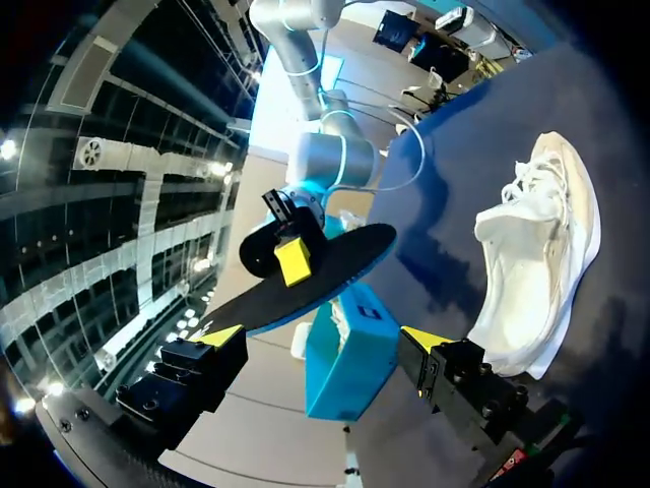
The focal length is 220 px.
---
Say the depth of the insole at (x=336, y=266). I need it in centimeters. Looks like 15.4 cm.
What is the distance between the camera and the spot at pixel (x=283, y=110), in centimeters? Around 161.4 cm.
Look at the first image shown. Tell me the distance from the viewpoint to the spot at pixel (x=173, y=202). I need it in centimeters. The spot at pixel (x=173, y=202) sits about 434.6 cm away.
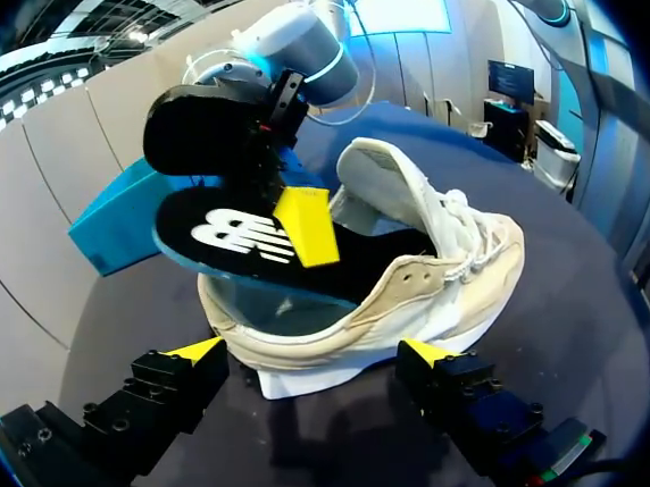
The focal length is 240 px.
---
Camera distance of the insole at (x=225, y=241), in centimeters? About 9.6 cm.
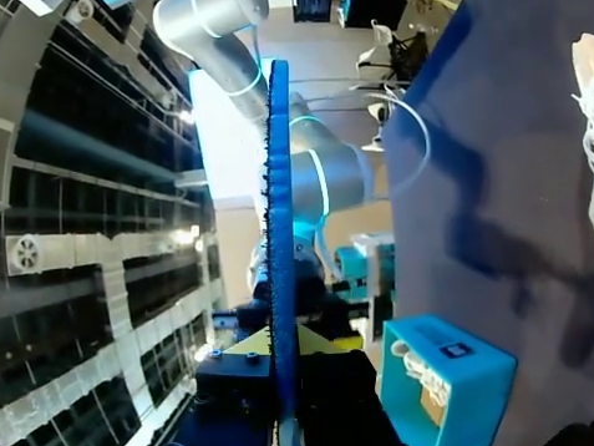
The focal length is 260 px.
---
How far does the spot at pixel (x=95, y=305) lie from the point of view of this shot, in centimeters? That's 324.2 cm.
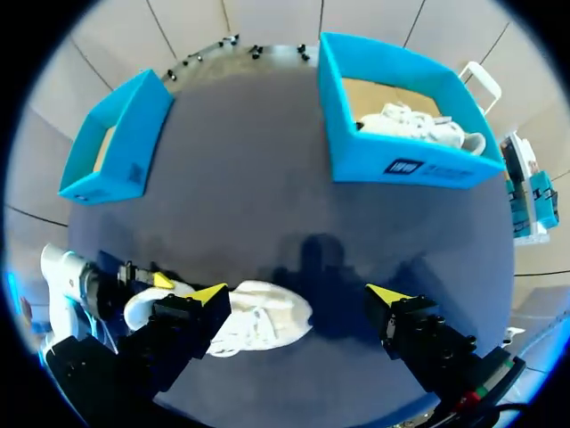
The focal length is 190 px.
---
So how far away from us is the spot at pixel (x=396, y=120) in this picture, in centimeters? 25.5 cm or so.
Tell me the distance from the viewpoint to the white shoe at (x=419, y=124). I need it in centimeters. The white shoe at (x=419, y=124) sits about 24.1 cm away.
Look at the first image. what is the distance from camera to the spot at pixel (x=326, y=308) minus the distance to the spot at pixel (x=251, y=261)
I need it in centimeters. I'd say 48.1 cm.
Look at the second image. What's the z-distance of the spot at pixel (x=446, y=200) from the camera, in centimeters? The camera is 16.5 cm from the spot at pixel (x=446, y=200).
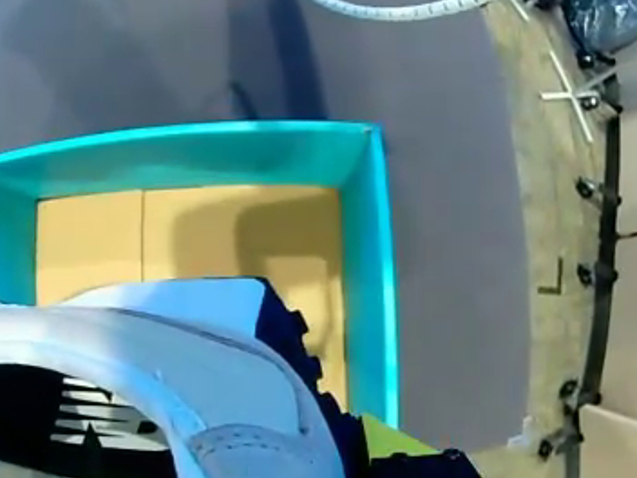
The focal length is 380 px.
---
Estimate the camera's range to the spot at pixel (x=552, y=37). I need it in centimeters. Around 147.4 cm.
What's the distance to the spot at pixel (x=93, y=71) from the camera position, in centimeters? Somewhere near 39.8 cm.
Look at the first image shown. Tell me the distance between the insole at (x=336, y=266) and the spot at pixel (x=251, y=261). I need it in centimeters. Around 15.7 cm.
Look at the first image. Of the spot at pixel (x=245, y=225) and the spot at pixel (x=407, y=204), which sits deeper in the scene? The spot at pixel (x=245, y=225) sits farther back.
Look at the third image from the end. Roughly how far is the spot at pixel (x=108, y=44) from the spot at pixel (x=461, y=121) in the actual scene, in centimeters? 567.2 cm or so.
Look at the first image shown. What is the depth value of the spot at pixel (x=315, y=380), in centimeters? Depth: 58.5 cm.
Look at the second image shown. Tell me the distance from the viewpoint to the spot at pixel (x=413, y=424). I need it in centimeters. The camera is 13.4 cm from the spot at pixel (x=413, y=424).
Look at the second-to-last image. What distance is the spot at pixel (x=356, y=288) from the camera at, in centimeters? The depth is 28.6 cm.
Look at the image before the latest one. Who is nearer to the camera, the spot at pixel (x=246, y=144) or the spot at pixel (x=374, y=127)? The spot at pixel (x=374, y=127), by the look of it.
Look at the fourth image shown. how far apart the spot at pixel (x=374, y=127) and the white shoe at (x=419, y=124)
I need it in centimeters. I get 8.6 cm.
